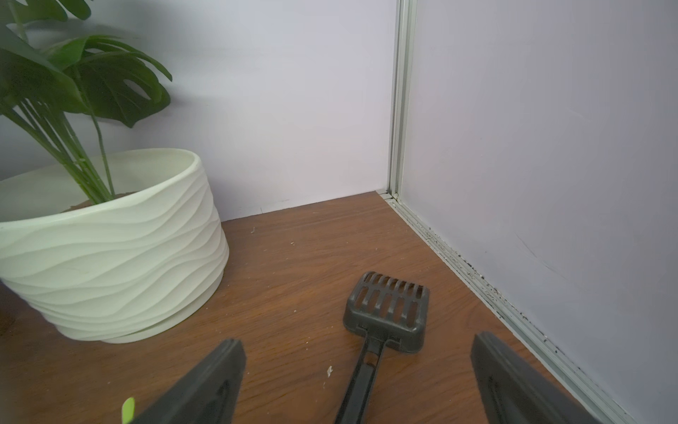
How far is the black scoop @ (387, 312) laterally from where the fingertips are, in cm? Tell me briefly. Measured left/right from the fingertips, the black scoop @ (387, 312) sits 4.3 centimeters right.
Would moving the gripper 6 centimeters in its pointing direction leave it still before the black scoop @ (387, 312)? Yep.
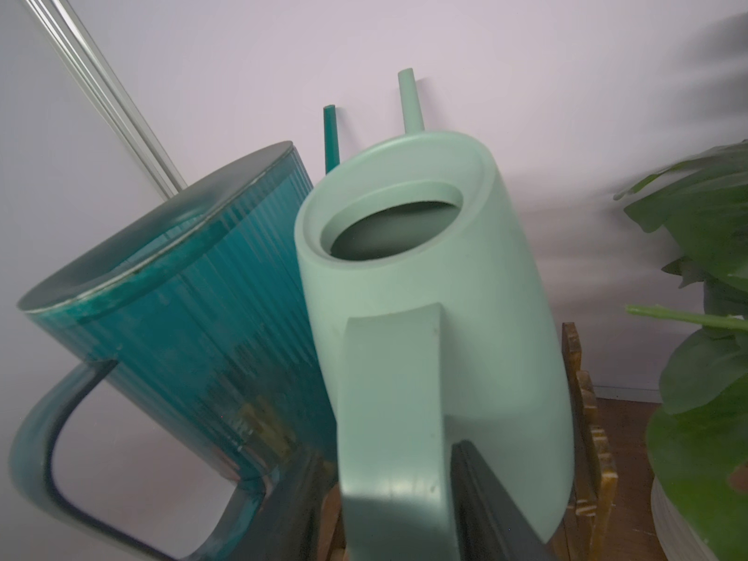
How far is the ribbed dark teal can @ (185, 310) laterally from where the fingertips are, in cm? Tell me briefly. Measured left/right from the fingertips, the ribbed dark teal can @ (185, 310) sits 8.4 centimeters left.
Would moving the gripper 2 centimeters in its pointing direction leave it still before the ribbed dark teal can @ (185, 310)? Yep.
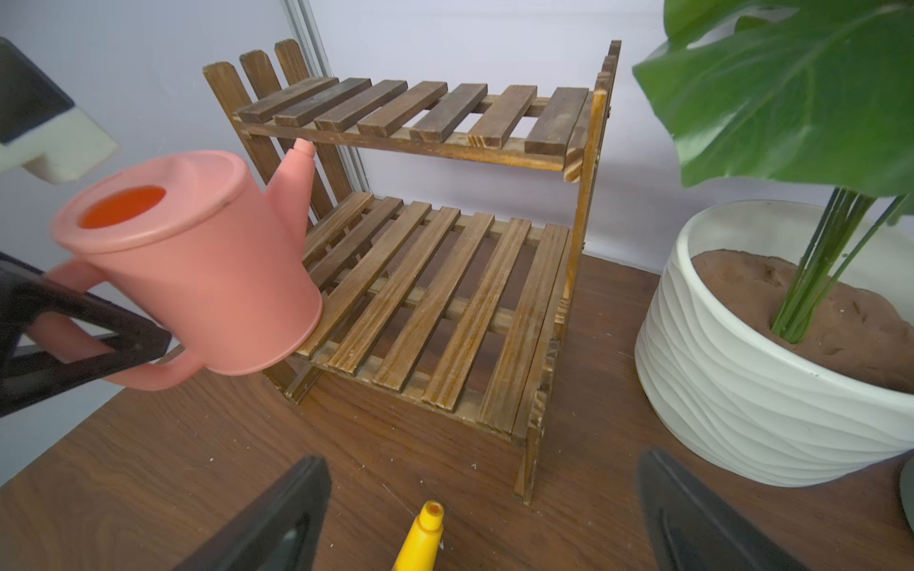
How far is the shelf rack @ (434, 306) laterally from where the fingertips are, in cm? Tell me briefly. Measured left/right from the fingertips, the shelf rack @ (434, 306) sits 3.1 centimeters left.
Would moving the gripper 7 centimeters in its pointing direction leave it still before the pink container @ (197, 276)? Yep.
